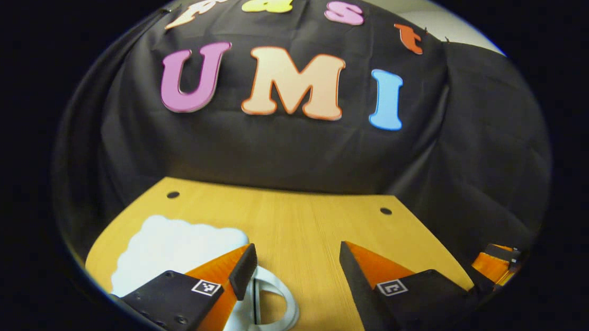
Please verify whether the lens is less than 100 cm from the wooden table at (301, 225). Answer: Yep.
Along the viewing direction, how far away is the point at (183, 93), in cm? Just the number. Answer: 45.6
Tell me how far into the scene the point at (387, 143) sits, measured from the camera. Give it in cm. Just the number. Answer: 61.5
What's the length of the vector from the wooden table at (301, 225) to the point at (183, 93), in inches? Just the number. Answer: 25.3
